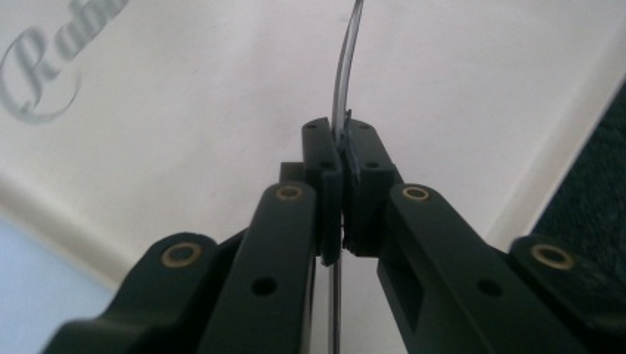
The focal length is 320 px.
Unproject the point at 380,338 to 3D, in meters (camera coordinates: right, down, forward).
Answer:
(0.032, 0.076, 0.150)

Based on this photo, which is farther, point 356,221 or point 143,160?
point 143,160

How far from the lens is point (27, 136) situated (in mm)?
128

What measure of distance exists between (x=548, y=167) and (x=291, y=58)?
0.144 metres

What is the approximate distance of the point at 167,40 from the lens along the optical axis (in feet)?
0.457

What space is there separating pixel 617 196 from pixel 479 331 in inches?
7.42

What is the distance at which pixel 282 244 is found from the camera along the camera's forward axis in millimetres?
63

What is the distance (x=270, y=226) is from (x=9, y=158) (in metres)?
0.126

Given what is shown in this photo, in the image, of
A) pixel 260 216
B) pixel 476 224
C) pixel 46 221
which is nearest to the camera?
pixel 260 216

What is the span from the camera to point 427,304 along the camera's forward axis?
62 millimetres

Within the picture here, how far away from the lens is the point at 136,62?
5.38 inches

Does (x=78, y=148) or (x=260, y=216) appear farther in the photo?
(x=78, y=148)

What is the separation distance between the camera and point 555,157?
168mm

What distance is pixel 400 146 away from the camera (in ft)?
0.516

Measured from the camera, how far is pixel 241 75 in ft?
0.474

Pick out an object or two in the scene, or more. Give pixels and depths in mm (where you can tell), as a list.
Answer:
- tray [222,89]: 143 mm
- utensil [347,59]

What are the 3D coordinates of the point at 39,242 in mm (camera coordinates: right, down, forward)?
(-111, 27, 129)

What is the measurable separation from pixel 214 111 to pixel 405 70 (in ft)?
0.310
